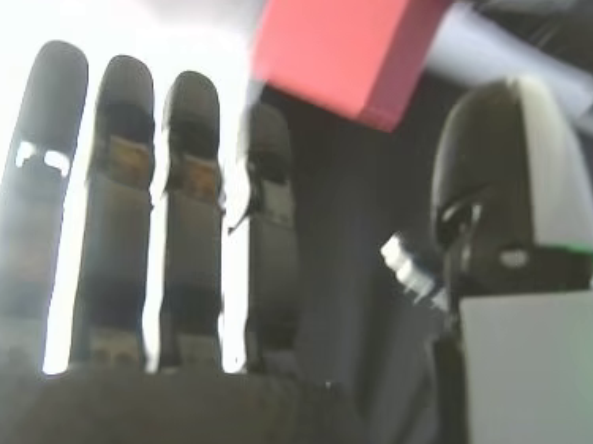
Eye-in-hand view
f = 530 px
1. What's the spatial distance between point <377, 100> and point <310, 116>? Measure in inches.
about 28.2 in
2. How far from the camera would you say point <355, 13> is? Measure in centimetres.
about 42.8 cm
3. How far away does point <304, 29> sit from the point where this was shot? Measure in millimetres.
about 448 mm
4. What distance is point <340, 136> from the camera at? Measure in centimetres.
about 115.8 cm
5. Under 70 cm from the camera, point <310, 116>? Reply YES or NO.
NO
